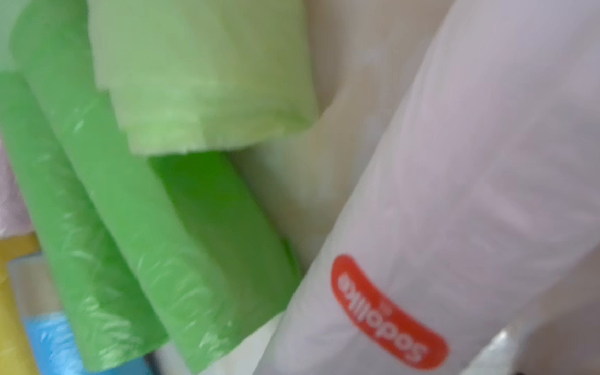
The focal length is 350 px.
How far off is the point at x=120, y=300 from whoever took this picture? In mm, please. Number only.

160

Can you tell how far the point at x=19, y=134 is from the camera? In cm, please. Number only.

16.3

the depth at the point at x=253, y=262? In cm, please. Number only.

11.7

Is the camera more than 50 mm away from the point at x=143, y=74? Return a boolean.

true

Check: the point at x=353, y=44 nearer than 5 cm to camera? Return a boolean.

false

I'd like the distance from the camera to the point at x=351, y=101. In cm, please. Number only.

10.7

